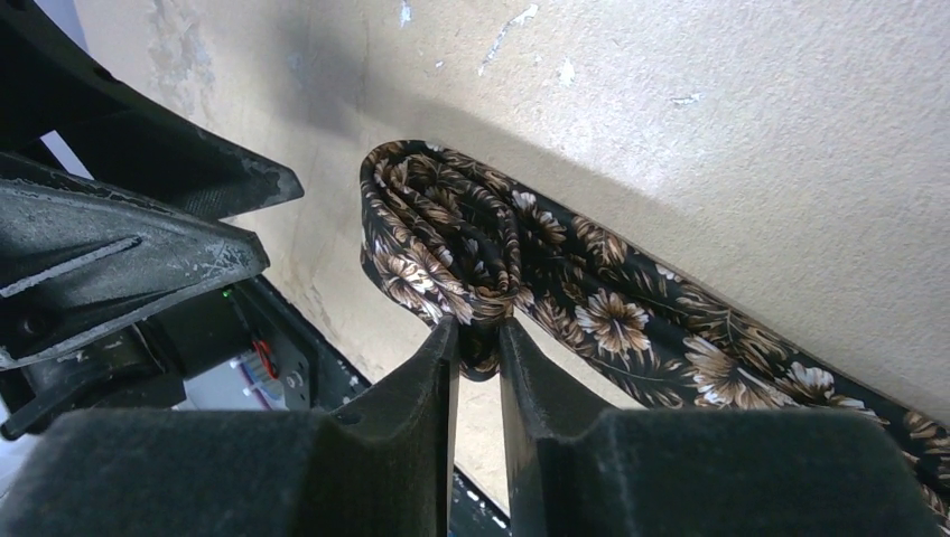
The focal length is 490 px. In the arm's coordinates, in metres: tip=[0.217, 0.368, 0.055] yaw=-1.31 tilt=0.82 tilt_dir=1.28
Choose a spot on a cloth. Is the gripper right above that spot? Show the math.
Cloth: pixel (480, 251)
Going straight down, the gripper lands at: (541, 287)
Offset right in the picture ≈ -0.012 m
Offset up in the picture ≈ 0.018 m
Picture right, in the arm's axes = (cos(yaw), sin(yaw)) = (cos(-1.31), sin(-1.31)) = (0.258, -0.966)
Picture up, in the arm's axes = (-sin(yaw), cos(yaw)) = (0.966, 0.258)
Move = offset right × picture right + offset up × picture up = -0.012 × (0.258, -0.966) + 0.018 × (0.966, 0.258) = (0.014, 0.016) m
New position = tip + move = (0.217, 0.368) + (0.014, 0.016) = (0.231, 0.384) m
Distance to move = √(0.014² + 0.016²) = 0.021 m
Lined up (within 0.02 m)? 0.021 ≥ 0.02, so no
